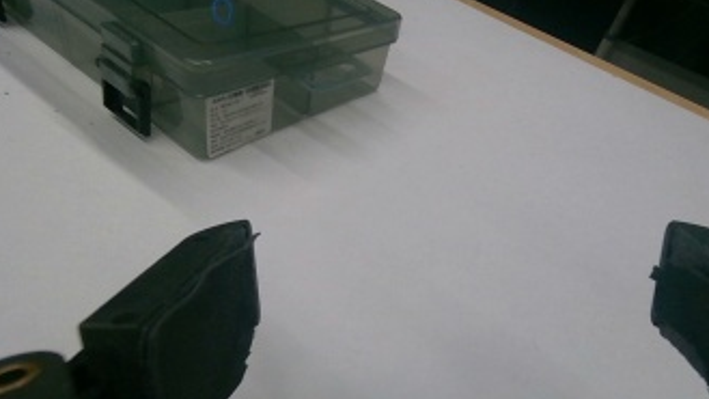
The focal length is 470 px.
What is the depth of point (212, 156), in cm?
20.3
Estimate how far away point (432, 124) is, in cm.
27.7
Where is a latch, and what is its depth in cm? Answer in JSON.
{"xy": [126, 89], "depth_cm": 18.7}
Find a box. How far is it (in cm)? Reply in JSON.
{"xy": [223, 42], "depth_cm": 18.6}
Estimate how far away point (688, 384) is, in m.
0.180
